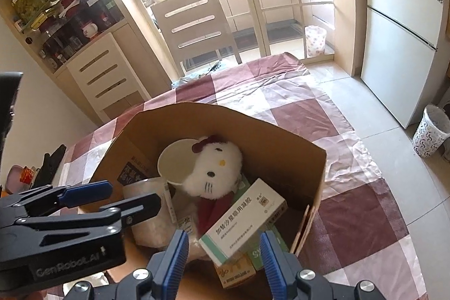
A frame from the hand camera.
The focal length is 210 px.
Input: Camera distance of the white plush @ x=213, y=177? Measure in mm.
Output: It's about 217 mm away.
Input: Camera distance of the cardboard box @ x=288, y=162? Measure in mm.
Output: It's about 192 mm away.
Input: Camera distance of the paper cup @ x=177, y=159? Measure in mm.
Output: It's about 271 mm away.
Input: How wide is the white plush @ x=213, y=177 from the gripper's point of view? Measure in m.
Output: Maybe 0.050 m.
